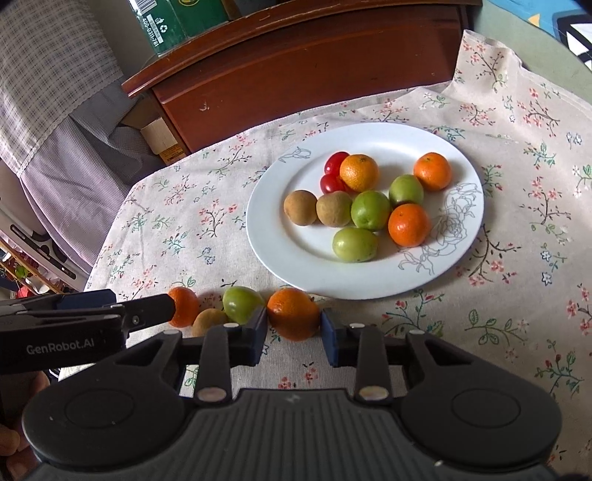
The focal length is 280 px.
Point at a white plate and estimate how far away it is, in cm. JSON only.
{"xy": [296, 254], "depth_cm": 20.3}
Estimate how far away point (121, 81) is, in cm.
48.2
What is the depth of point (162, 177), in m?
0.39
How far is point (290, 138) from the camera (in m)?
0.31
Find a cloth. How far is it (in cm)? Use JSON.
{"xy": [514, 304], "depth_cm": 13.0}
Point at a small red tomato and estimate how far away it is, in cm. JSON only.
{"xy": [332, 167], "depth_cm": 23.7}
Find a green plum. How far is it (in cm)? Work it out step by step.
Pixel: (239, 301)
Edge pixels: (226, 315), (253, 290)
Span in the image = sqrt((253 - 226)^2 + (315 - 290)^2) = 37 px
Physical span ≈ 2.6 cm
Distance = focal length * physical span / span in the image = 280 * 2.6 / 37 = 19.7 cm
